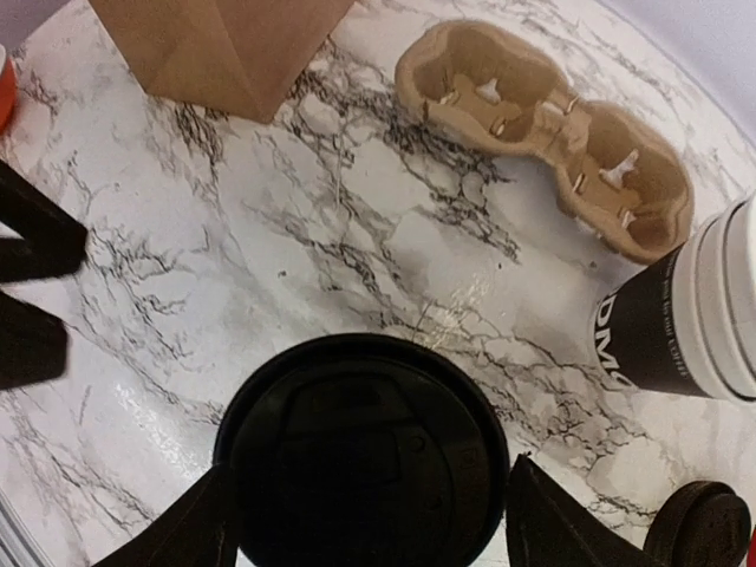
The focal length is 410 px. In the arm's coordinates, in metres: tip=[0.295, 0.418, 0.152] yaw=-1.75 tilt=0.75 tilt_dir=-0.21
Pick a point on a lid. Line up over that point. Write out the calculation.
Lid: at (363, 445)
Spot straight below the gripper: (372, 482)
Offset right in the picture ≈ -0.003 m
Offset up in the picture ≈ 0.011 m
Picture right, in the arm's axes = (cos(yaw), sin(yaw)) = (cos(-1.75), sin(-1.75)) = (-0.178, -0.984)
Picture up, in the arm's axes = (-sin(yaw), cos(yaw)) = (0.984, -0.178)
Move = offset right · picture right + offset up · picture up = -0.003 · (-0.178, -0.984) + 0.011 · (0.984, -0.178) = (0.011, 0.001) m
New position = tip + move = (0.295, 0.418) + (0.011, 0.001) = (0.306, 0.419) m
Length of the move = √(0.011² + 0.001²) = 0.011 m
Lined up already (within 0.02 m)? 0.011 < 0.02, so yes
